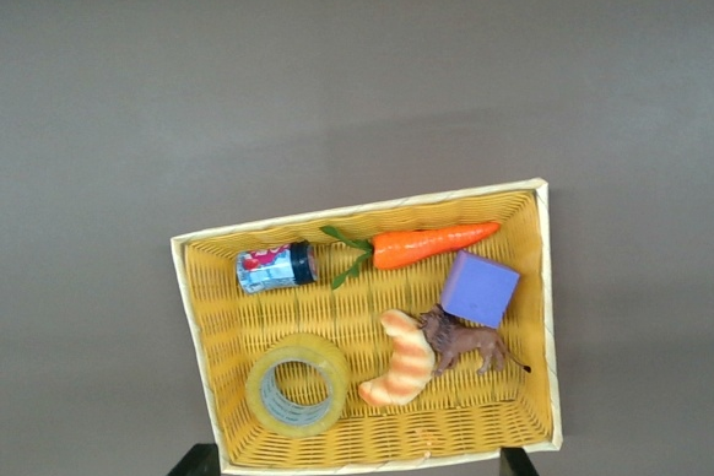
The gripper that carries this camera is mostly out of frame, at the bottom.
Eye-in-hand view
- For the tape at (292,418), what's the left/right correction for the gripper?
- 106 millimeters left
- Is the yellow basket at (468,415) right of the gripper or left of it?
- right
- For this image, determine the depth of the tape at (292,418).
- 555 millimeters
